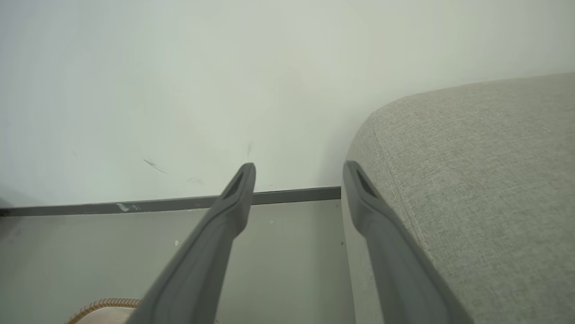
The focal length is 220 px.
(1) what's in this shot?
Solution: Two grey gripper fingers point toward a pale wall with a dark baseboard, with a grey fabric-covered piece on the right and part of a pale object with a stitched-looking tan edge at the bottom left.
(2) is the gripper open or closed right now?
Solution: The gripper is open.
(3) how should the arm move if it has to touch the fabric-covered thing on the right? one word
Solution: Gently
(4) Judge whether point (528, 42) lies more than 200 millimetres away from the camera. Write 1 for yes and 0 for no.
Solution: 1
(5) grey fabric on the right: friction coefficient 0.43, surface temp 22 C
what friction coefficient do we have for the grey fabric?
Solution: 0.43
